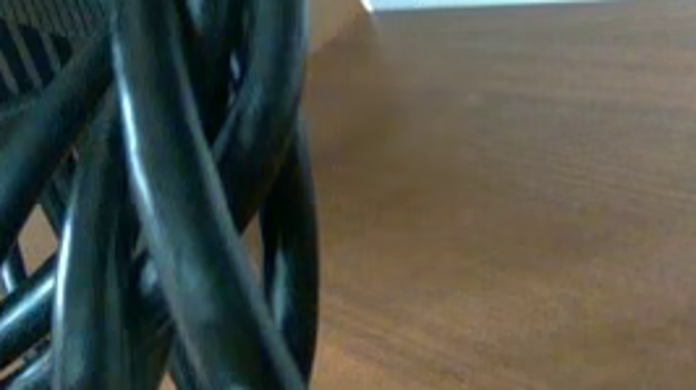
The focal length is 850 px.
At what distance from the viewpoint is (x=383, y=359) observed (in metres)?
0.54

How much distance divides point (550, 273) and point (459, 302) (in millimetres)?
60

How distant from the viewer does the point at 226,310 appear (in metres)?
0.07

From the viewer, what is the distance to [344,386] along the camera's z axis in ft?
1.76

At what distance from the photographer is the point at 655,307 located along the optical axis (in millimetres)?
467

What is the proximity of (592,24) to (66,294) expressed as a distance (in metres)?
0.76

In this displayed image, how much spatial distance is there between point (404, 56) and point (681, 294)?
52.6cm

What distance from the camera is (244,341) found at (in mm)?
67

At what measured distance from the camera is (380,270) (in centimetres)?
62.3

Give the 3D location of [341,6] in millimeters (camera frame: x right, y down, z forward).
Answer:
(-10, -247, 1109)

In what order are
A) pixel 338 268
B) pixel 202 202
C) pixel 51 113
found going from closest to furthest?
pixel 202 202 < pixel 51 113 < pixel 338 268

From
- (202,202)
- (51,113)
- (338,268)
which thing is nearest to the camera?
(202,202)

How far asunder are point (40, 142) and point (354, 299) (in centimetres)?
51.9

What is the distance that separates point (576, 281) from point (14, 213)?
45.6cm

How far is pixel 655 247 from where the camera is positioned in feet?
1.66

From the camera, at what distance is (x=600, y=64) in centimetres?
71.2

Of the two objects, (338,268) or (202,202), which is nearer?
(202,202)

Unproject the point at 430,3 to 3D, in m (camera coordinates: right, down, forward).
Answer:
(0.097, -0.229, 1.020)

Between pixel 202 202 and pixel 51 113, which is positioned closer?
pixel 202 202

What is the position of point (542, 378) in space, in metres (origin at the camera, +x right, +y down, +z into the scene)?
(0.103, 0.098, 0.464)

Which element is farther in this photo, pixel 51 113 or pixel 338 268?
pixel 338 268

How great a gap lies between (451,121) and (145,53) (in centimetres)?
68.9

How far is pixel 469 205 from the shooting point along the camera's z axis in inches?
25.03
